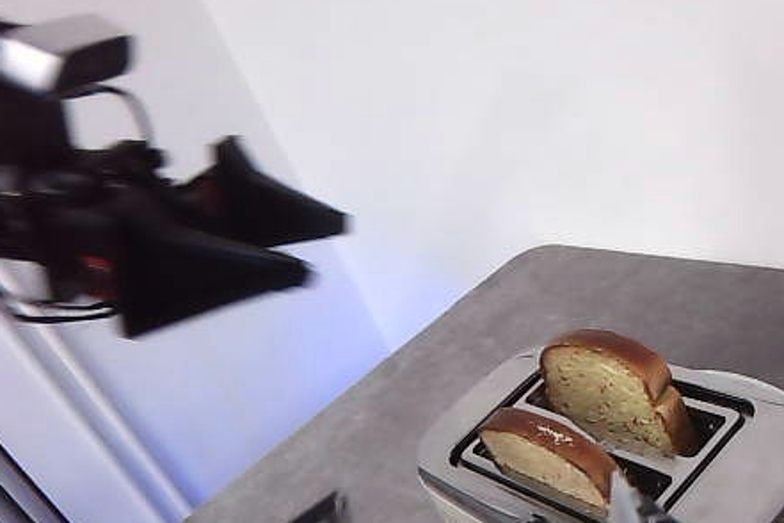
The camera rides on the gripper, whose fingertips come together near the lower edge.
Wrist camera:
> After going 0.7 meters forward, am I still short of the bread at (605, 381)?
(A) Yes (B) No
B
> Tell me the gap between the fingertips and the toaster.
(A) 0.311 meters (B) 0.179 meters (C) 0.103 meters
A
> In this picture, the bread at (605, 381) is left of the gripper or right?
(A) right (B) left
A
